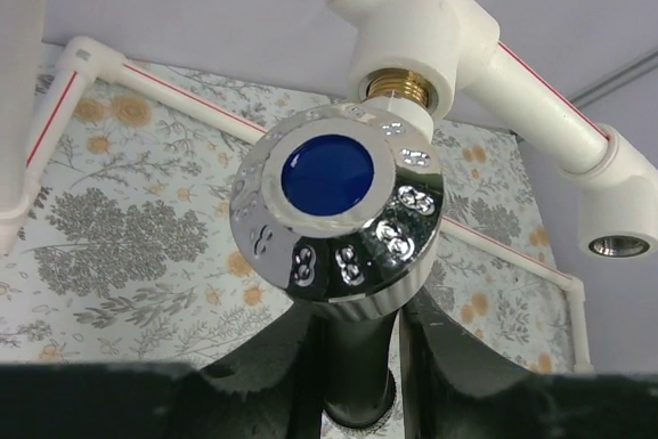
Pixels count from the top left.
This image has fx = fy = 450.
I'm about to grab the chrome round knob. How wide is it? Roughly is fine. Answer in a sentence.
That'd be about 4 centimetres.
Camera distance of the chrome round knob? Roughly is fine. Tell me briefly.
Looks like 8 centimetres.
